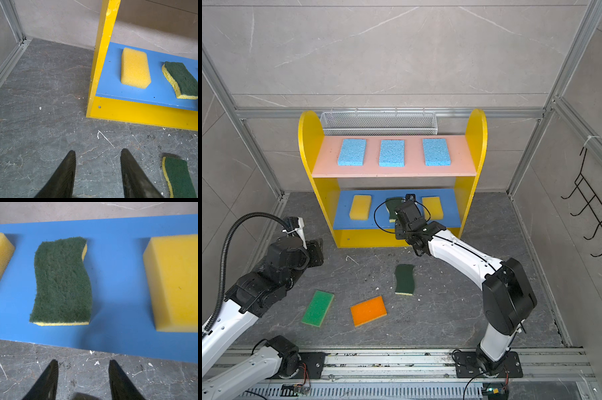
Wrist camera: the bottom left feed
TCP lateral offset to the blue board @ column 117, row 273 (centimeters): 4.8 to the right
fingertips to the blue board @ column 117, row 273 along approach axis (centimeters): 9.0
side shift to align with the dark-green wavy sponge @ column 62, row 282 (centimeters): 2.4 to the left
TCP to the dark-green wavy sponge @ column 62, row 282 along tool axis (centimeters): 6.6
